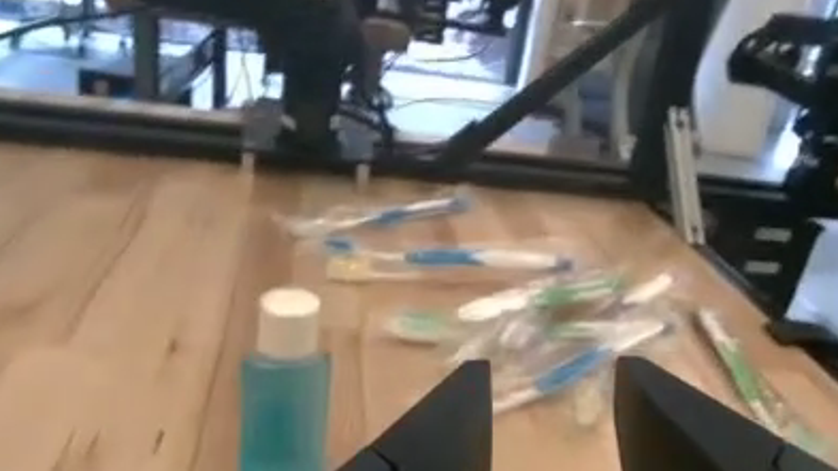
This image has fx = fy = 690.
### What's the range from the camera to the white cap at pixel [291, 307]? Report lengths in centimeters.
26.4

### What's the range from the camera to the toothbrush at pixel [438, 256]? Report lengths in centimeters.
50.9

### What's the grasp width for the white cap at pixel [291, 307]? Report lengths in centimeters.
2.2

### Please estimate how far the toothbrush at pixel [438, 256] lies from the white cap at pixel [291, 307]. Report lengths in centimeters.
24.9

